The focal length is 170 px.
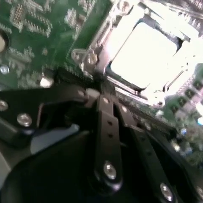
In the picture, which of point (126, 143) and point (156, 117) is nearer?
point (126, 143)

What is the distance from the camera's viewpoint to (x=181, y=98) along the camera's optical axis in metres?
0.170

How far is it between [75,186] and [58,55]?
114mm

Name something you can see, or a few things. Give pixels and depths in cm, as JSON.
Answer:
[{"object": "cpu", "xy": [145, 53], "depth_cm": 13.7}]

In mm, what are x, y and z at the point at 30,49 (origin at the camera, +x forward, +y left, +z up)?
(142, 61, 46)

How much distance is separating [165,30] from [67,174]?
0.124m

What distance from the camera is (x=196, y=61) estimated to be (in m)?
0.147

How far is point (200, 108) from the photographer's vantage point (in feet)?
0.579

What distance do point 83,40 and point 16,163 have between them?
0.351 ft

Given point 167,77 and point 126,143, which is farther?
point 167,77

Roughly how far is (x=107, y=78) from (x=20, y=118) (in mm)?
94

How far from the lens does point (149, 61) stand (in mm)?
141

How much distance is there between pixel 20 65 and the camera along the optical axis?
0.150 m

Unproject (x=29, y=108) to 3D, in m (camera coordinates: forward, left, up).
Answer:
(0.080, 0.036, -0.003)

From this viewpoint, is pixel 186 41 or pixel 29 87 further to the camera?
pixel 29 87

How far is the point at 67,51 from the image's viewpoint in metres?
0.143

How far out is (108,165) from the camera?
6.7 cm

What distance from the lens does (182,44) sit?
5.35 inches
